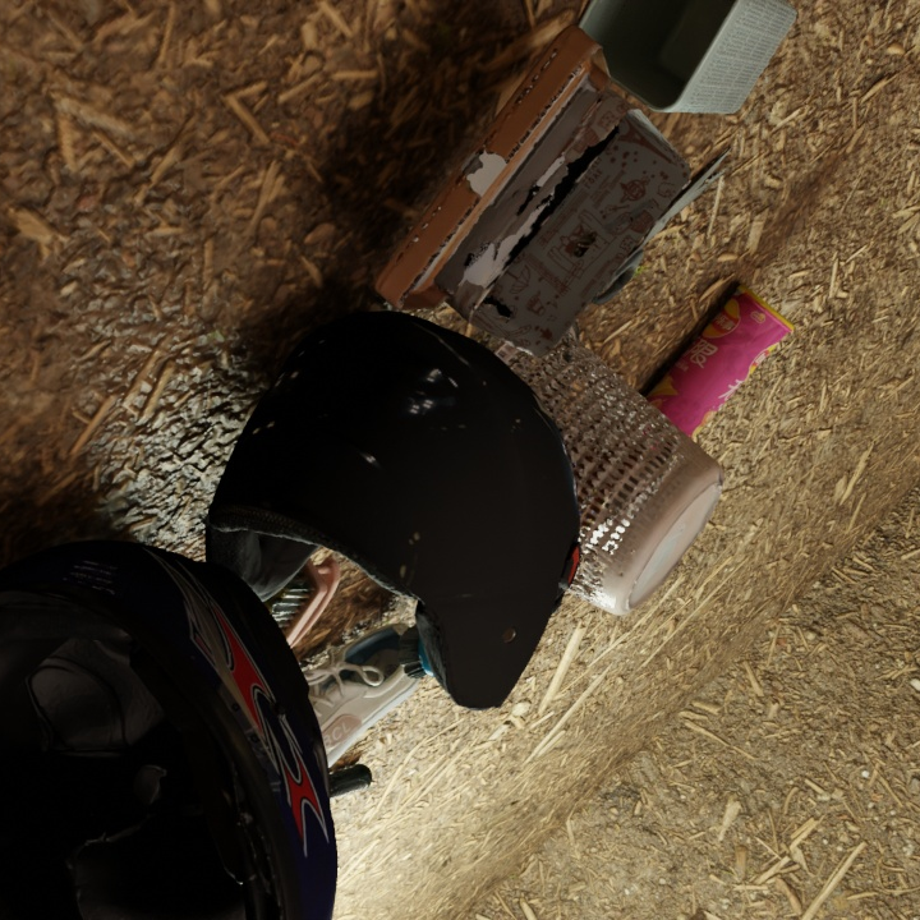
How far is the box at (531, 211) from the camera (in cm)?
74.6
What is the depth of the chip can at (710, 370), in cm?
123.8
